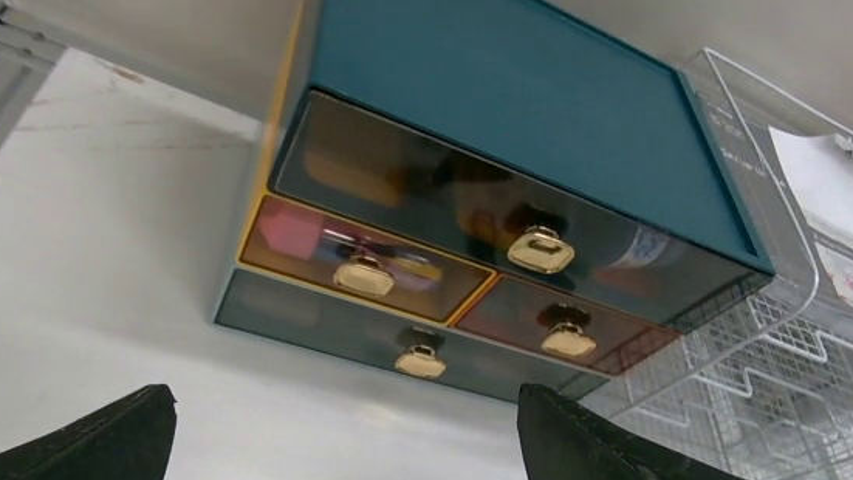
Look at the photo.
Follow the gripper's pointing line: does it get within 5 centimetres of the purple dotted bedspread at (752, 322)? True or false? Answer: no purple dotted bedspread visible
how far do the fingers have to go forward to get to the teal drawer box at (516, 183)
(Unit: centimetres) Spell it out. Answer: nineteen centimetres
